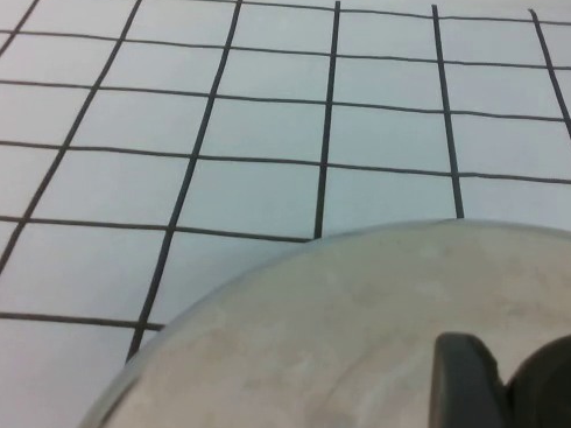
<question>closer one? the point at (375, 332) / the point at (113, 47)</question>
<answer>the point at (375, 332)</answer>
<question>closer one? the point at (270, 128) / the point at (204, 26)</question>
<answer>the point at (270, 128)</answer>
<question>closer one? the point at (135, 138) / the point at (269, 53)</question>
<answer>the point at (135, 138)</answer>
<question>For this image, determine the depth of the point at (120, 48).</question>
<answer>roughly 35.8 centimetres</answer>
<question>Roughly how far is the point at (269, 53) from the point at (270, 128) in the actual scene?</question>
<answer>roughly 6.7 centimetres</answer>
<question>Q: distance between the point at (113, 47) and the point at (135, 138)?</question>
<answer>roughly 8.1 centimetres</answer>
